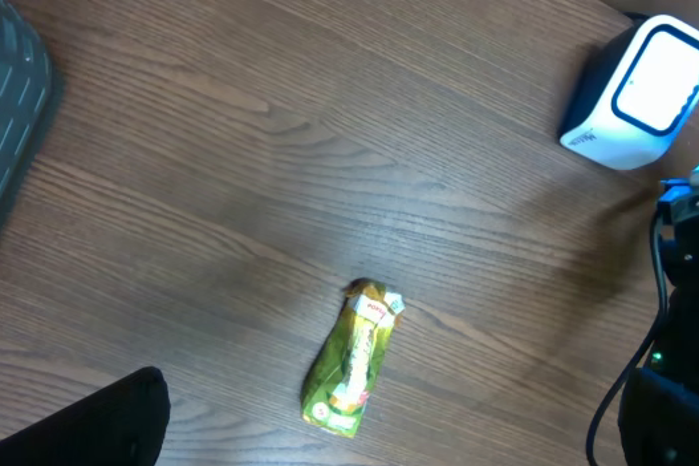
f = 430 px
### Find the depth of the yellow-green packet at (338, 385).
0.378 metres.

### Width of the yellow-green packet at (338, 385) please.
0.058 metres.

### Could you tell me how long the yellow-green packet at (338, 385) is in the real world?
0.136 metres.

